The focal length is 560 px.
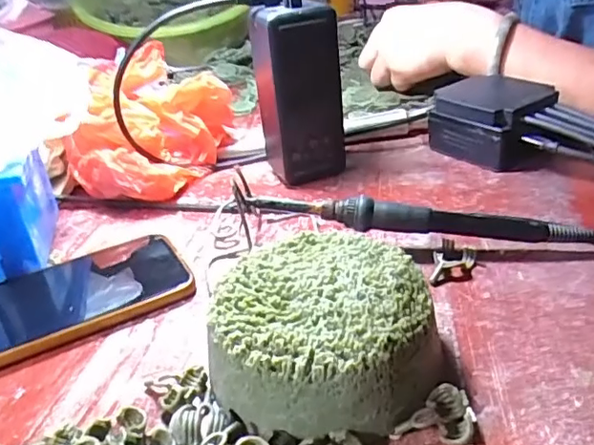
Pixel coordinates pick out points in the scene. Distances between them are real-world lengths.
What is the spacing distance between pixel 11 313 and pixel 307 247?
209 mm

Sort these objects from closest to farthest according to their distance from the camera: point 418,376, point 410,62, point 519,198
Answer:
point 418,376, point 519,198, point 410,62

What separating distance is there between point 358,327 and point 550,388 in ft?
0.308

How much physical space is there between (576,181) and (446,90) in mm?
123

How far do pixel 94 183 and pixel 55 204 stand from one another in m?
0.035

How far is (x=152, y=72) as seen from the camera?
489 millimetres

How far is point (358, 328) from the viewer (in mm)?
233

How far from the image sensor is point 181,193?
450 mm

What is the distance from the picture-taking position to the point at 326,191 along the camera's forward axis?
1.439 ft

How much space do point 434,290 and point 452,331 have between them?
0.035 meters

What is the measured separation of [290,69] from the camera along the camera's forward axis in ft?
1.328

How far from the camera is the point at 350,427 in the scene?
9.08 inches

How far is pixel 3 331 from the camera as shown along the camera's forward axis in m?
0.371

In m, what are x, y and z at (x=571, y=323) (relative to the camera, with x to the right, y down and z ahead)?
(0.139, 0.051, 0.285)

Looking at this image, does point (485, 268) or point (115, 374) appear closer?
point (115, 374)

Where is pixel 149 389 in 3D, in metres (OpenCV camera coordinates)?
(-0.072, 0.081, 0.274)

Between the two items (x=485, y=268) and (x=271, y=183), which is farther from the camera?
(x=271, y=183)

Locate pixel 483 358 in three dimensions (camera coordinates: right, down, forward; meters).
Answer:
(0.089, 0.065, 0.270)

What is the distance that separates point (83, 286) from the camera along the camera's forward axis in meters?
0.436

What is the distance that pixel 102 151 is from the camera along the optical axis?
43.8 cm

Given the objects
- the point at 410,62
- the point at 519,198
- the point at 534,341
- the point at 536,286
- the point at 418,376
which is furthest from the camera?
the point at 410,62

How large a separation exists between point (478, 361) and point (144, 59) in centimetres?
36.9

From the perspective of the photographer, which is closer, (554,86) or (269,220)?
(269,220)
